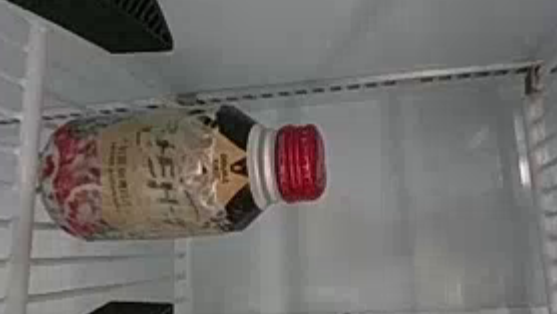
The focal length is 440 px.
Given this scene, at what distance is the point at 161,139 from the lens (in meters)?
0.202

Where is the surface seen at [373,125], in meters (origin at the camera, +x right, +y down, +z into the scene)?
(0.079, -0.027, 0.357)

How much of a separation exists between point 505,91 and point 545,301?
0.167 meters

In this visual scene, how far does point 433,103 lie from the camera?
0.347 m

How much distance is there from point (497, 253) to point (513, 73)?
0.140 meters

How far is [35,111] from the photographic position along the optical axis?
0.721 feet

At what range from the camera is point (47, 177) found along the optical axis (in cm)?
21.6

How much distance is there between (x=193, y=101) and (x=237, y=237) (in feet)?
0.386

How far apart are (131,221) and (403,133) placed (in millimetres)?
226

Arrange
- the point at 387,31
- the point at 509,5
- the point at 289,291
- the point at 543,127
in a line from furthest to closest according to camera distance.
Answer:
the point at 289,291 > the point at 543,127 > the point at 387,31 > the point at 509,5

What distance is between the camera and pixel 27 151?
0.706 feet

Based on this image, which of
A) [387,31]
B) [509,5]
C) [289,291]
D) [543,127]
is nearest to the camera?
[509,5]

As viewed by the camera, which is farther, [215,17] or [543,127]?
[543,127]

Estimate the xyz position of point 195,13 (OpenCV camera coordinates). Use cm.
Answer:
(-4.4, -7.7, 24.4)

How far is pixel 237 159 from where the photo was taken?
7.81 inches

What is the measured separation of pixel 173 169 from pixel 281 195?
0.049 meters

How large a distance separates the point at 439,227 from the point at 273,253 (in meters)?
0.137

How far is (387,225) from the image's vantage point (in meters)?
0.342

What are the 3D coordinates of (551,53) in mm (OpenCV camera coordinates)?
(185, -71, 276)

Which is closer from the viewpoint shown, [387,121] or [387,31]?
[387,31]

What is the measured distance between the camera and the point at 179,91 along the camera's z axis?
1.162 ft

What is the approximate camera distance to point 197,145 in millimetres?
198
